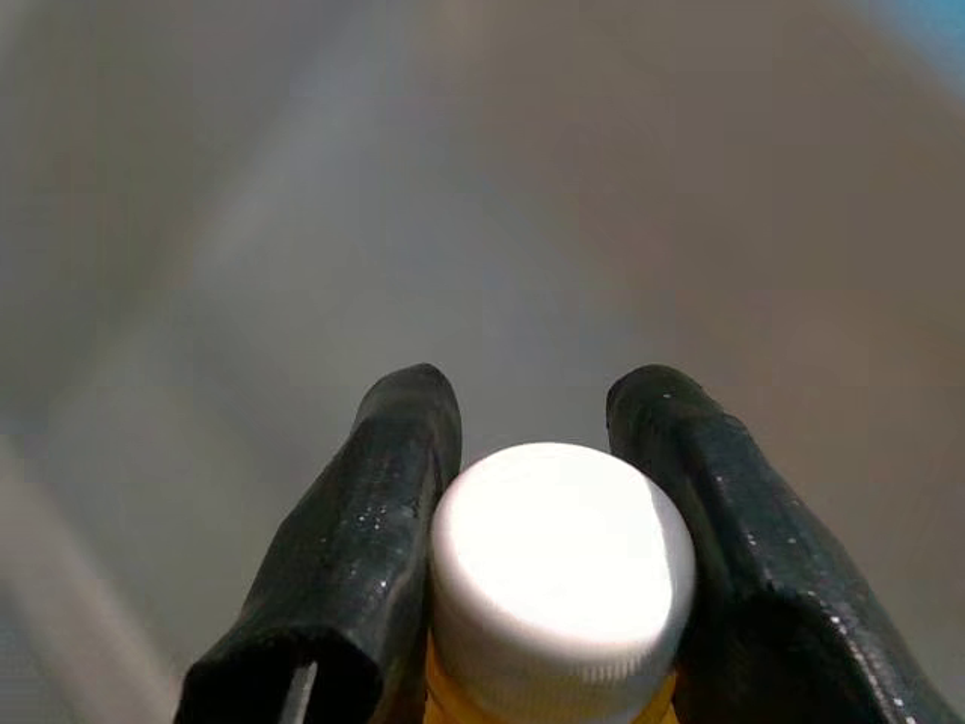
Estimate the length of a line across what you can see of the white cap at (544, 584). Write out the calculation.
Real size ≈ 2.6 cm
Edge pixels: (433, 580), (693, 591)
Size in the image = √((693 - 433)² + (591 - 580)²) = 260 px
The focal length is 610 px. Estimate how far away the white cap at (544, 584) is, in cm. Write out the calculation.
Distance = focal length × real size / size in the image = 610 × 2.6 / 260 = 6.1 cm
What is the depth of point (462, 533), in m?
0.064
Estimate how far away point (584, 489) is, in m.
0.069
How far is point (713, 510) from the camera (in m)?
0.062
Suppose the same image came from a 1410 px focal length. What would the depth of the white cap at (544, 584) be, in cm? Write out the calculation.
Distance = focal length × real size / size in the image = 1410 × 2.6 / 260 = 14.1 cm
